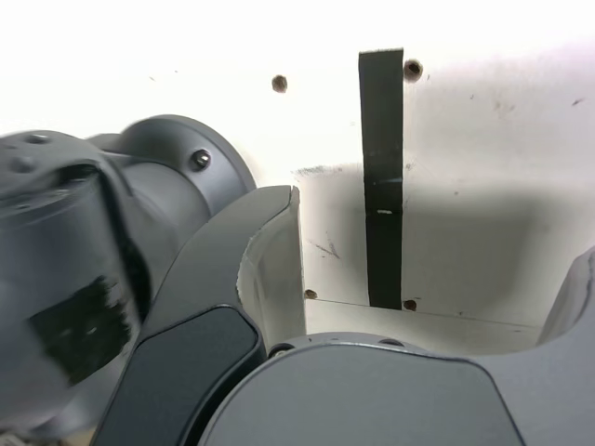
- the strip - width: 0.8 inches
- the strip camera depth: 7.5 inches
